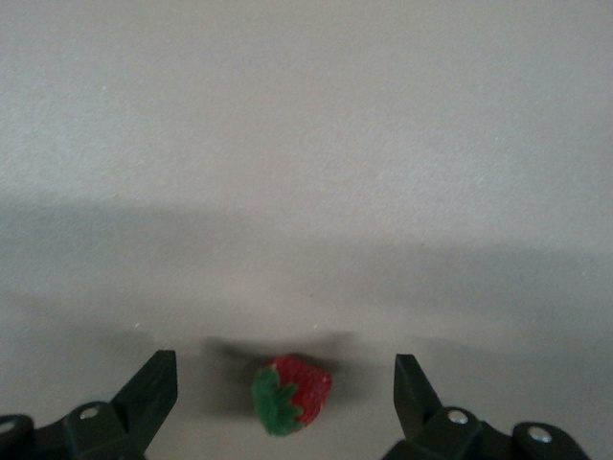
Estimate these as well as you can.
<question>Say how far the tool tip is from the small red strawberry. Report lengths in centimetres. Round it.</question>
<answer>1 centimeter</answer>
